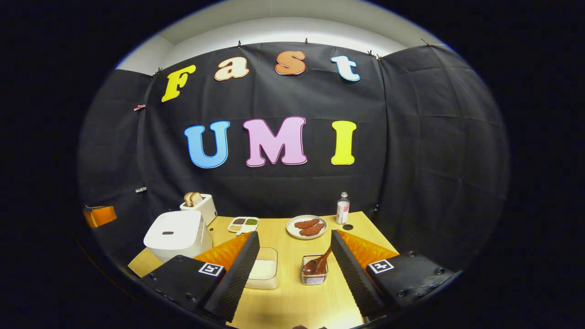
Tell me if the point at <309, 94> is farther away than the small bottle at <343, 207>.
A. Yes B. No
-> A. Yes
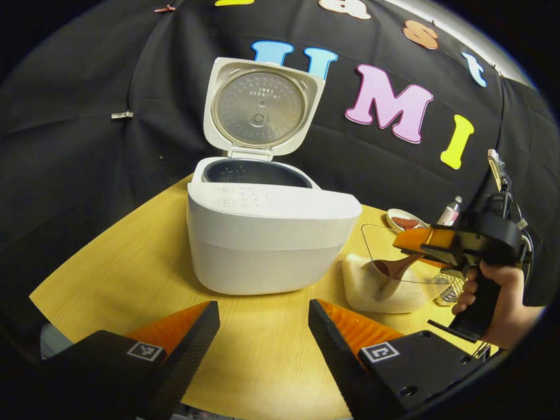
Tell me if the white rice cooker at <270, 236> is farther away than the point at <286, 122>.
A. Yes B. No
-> B. No
